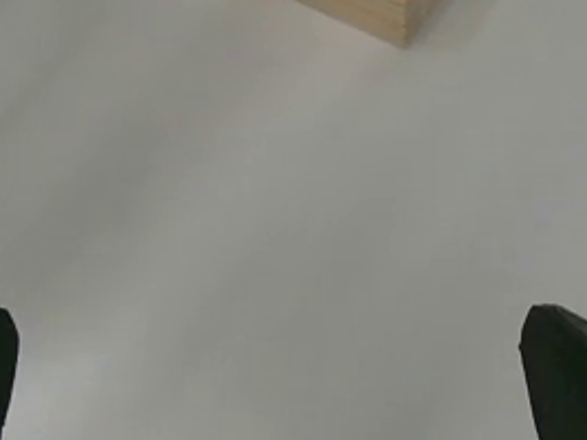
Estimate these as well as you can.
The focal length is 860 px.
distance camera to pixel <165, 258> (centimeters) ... 49.7
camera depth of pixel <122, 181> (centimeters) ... 52.0
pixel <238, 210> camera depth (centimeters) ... 50.4
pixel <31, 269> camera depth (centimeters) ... 50.3
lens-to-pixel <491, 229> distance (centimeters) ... 48.1
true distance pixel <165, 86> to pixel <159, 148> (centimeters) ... 4.4
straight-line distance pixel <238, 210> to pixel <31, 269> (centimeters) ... 12.6
